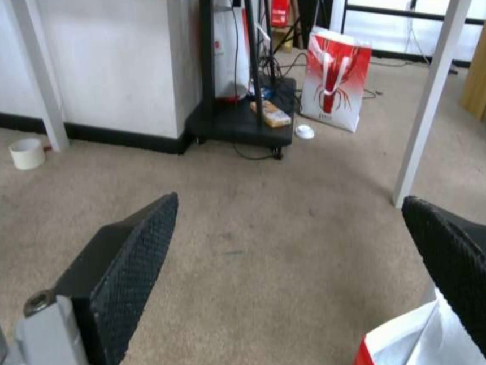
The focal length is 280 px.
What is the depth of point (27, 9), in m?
0.835
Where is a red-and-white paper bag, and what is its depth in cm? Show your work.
Location: (335, 81)
Endpoints: (305, 74), (365, 85)
Apparent size = √((365 − 305)² + (85 − 74)²) = 61 px
Actual size ≈ 28.3 cm
Depth = focal length × actual size ÷ apparent size = 280 × 28.3 ÷ 61 = 129.9 cm
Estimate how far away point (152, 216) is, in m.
0.089
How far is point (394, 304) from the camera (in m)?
0.628
